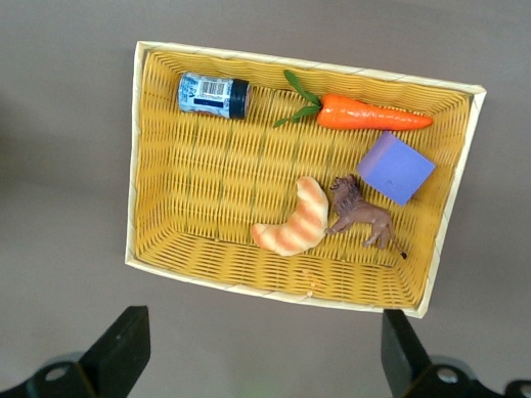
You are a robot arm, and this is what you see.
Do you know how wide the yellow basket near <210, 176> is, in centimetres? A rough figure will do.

approximately 38cm

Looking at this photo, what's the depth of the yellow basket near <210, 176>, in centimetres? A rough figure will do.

approximately 53cm

